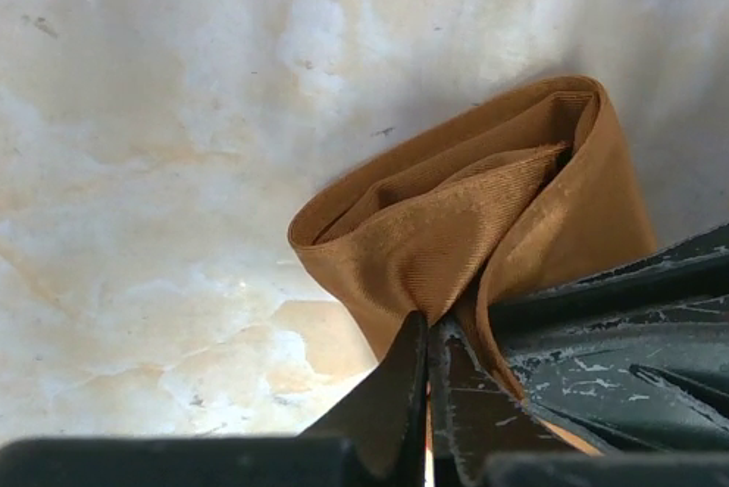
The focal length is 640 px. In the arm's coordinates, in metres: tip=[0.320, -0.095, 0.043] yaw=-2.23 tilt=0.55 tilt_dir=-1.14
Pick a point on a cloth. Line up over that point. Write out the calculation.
Cloth: at (493, 211)
Where the gripper would land: (405, 282)
Offset right in the image ≈ 0.012 m
Offset up in the image ≈ 0.030 m
Image right, in the arm's axes = (cos(yaw), sin(yaw)) = (cos(-2.23), sin(-2.23)) = (-0.612, -0.790)
Image up, in the arm's axes = (-sin(yaw), cos(yaw)) = (0.790, -0.612)
Move = offset right * image right + offset up * image up = 0.012 * (-0.612, -0.790) + 0.030 * (0.790, -0.612) = (0.016, -0.028) m
Goal = tip + move = (0.320, -0.095) + (0.016, -0.028) = (0.336, -0.123) m
Length of the move = sqrt(0.016^2 + (-0.028)^2) = 0.032 m
Lined up already (within 0.02 m)? 0.032 >= 0.02, so no
